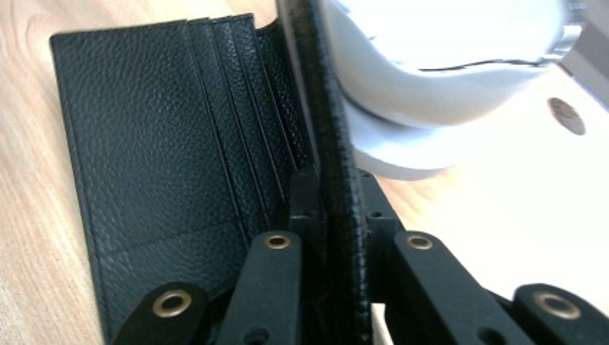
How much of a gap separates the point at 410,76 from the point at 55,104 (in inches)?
6.66

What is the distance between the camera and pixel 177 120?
13.1cm

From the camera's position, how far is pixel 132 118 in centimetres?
12.3

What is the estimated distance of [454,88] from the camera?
0.145m

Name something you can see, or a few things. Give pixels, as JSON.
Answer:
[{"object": "bowl", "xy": [437, 65]}]

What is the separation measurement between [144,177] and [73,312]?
5.6cm

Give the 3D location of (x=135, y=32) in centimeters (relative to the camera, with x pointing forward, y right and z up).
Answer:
(13.5, -7.3, 6.1)

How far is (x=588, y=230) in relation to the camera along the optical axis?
24.8 centimetres

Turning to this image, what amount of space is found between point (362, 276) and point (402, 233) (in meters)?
0.014

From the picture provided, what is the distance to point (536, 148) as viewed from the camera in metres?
0.278

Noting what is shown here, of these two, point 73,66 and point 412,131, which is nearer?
point 73,66

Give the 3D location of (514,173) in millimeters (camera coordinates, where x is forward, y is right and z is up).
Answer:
(250, 170, -1)

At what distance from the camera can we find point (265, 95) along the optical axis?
15.4cm

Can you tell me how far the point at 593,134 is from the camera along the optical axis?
1.083 feet

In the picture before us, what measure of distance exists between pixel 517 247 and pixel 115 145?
245 millimetres

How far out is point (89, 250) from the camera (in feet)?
0.356

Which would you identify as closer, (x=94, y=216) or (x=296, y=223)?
(x=296, y=223)
